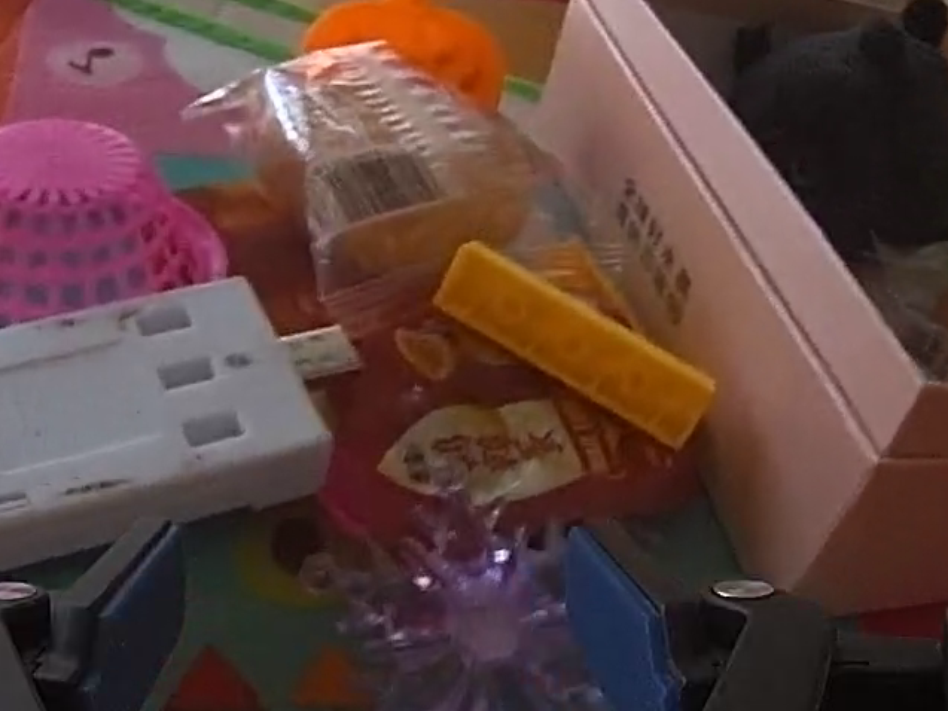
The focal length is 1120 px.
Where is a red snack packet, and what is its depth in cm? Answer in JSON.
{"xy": [490, 451], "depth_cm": 22.5}
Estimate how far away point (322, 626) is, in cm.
20.1
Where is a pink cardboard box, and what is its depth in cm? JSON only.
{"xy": [683, 213], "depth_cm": 26.4}
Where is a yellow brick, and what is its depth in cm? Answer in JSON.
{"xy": [572, 339], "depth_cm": 23.9}
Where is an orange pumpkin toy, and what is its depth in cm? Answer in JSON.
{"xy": [408, 34], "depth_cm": 32.3}
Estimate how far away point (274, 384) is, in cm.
21.4
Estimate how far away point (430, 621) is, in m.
0.201
